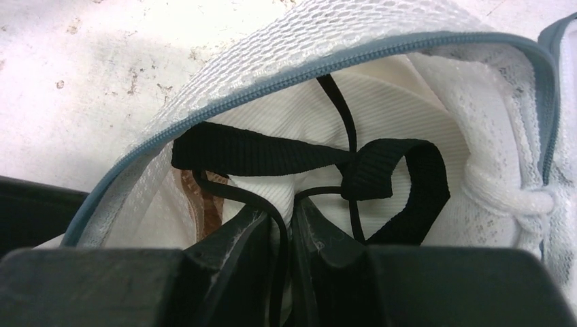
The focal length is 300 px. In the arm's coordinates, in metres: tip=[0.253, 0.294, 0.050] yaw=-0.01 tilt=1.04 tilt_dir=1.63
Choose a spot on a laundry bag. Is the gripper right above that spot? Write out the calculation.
Laundry bag: pixel (393, 108)
Where the gripper would land: (280, 199)
Gap right in the picture ≈ 0.058 m
Gap up in the picture ≈ 0.046 m
Picture right, in the arm's axes = (cos(yaw), sin(yaw)) = (cos(-0.01), sin(-0.01)) = (1.000, -0.010)
Picture up, in the arm's axes = (-sin(yaw), cos(yaw)) = (0.010, 1.000)
Move = gap right × picture right + gap up × picture up = 0.058 × (1.000, -0.010) + 0.046 × (0.010, 1.000) = (0.058, 0.045) m
Goal = tip + move = (0.253, 0.294) + (0.058, 0.045) = (0.311, 0.339) m
Distance to move = √(0.058² + 0.045²) = 0.073 m
Lined up (within 0.02 m)? 0.073 ≥ 0.02, so no
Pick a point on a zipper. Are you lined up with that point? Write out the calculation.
Zipper: pixel (393, 45)
Where the gripper would land: (280, 199)
Gap right in the picture ≈ 0.041 m
Gap up in the picture ≈ 0.037 m
Picture right, in the arm's axes = (cos(yaw), sin(yaw)) = (cos(-0.01), sin(-0.01)) = (1.000, -0.010)
Picture up, in the arm's axes = (-sin(yaw), cos(yaw)) = (0.010, 1.000)
Move = gap right × picture right + gap up × picture up = 0.041 × (1.000, -0.010) + 0.037 × (0.010, 1.000) = (0.041, 0.037) m
Goal = tip + move = (0.253, 0.294) + (0.041, 0.037) = (0.294, 0.331) m
Distance to move = √(0.041² + 0.037²) = 0.055 m
Lined up (within 0.02 m)? 0.055 ≥ 0.02, so no
